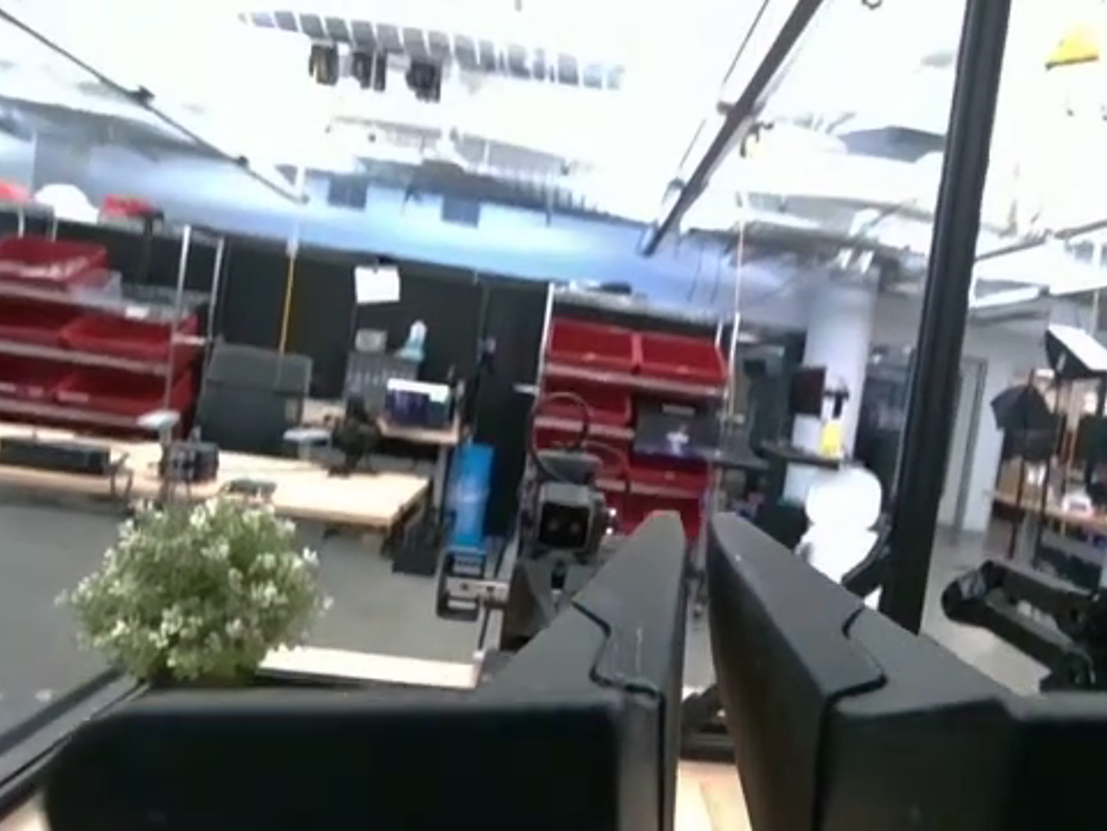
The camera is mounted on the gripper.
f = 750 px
The estimated width of the bushy green potted plant at pixel (197, 599) is 16.1 centimeters.
